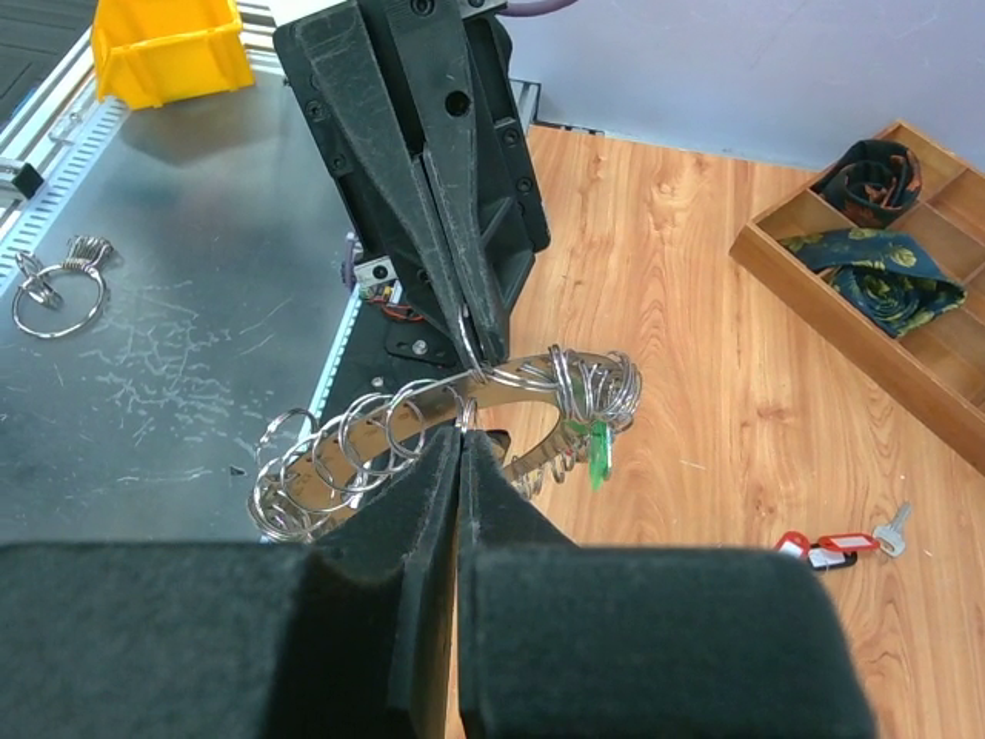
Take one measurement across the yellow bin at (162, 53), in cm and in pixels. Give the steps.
Actual size ≈ 16.6 cm
Edges: (94, 54), (245, 54)
Size in pixels = 245 - 94 = 151 px
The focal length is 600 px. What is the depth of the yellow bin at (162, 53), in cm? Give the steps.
Depth = focal length * actual size / size in pixels = 600 * 16.6 / 151 = 66.0 cm
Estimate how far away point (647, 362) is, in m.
0.570
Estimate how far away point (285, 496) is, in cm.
17.5
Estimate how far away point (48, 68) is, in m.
1.948
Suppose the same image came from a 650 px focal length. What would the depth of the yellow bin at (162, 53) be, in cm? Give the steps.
Depth = focal length * actual size / size in pixels = 650 * 16.6 / 151 = 71.5 cm
